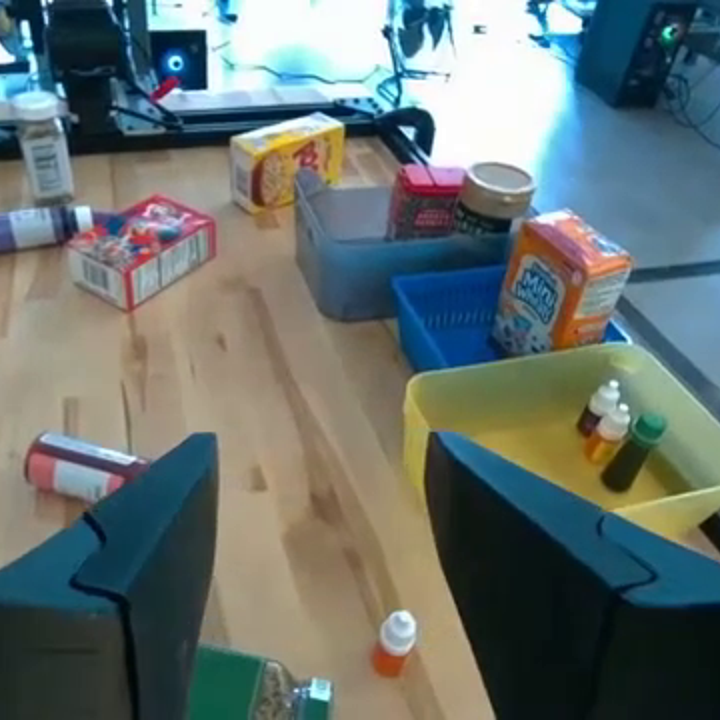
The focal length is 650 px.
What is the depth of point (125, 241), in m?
0.57
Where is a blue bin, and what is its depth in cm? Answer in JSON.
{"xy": [445, 301], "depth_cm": 53.9}
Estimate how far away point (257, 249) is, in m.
0.65
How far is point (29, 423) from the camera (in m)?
0.46
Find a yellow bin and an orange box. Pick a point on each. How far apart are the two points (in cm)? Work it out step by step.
Yellow bin: at (511, 401), depth ~ 45.8 cm
Orange box: at (569, 267), depth ~ 43.8 cm
Offset across the image ~ 9.7 cm
Depth offset = 45.8 - 43.8 = 2.0 cm
Total distance = sqrt(offset across the image**2 + depth offset**2) = sqrt(9.7**2 + 2.0**2) = 9.9 cm
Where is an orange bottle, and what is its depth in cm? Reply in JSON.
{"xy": [395, 641], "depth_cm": 32.6}
